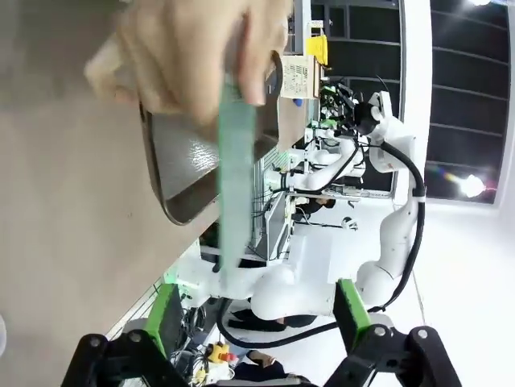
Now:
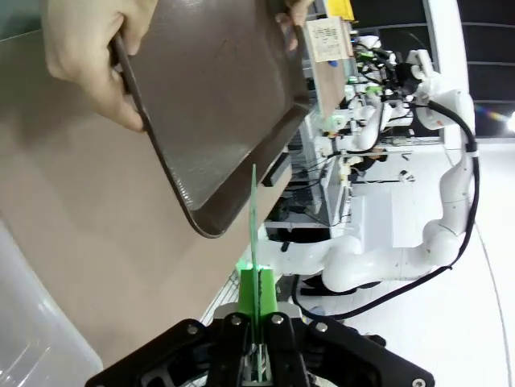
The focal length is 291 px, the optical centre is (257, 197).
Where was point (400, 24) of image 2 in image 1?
[371, 78]
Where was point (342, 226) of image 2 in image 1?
[279, 262]
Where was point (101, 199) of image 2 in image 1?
[43, 168]
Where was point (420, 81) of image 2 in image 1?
[377, 123]
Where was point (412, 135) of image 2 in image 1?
[361, 185]
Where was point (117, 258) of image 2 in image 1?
[45, 233]
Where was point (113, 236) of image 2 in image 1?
[46, 209]
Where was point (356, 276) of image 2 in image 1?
[285, 306]
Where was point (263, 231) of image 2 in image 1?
[198, 250]
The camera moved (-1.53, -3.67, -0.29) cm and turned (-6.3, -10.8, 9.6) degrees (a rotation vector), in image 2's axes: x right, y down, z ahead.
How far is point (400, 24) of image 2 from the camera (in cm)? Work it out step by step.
Match in image 1: (371, 78)
Lens distortion: too large to triangulate
Depth ≈ 384.0 cm
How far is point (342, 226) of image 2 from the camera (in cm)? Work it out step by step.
Match in image 1: (279, 262)
Lens distortion: small
Corrected for the turn = (279, 262) rotated by (6.3, 10.8, -9.6) degrees = (343, 222)
Shift in y = 222 − 226 = -4 px, too small to triangulate
Depth ≈ 234.3 cm
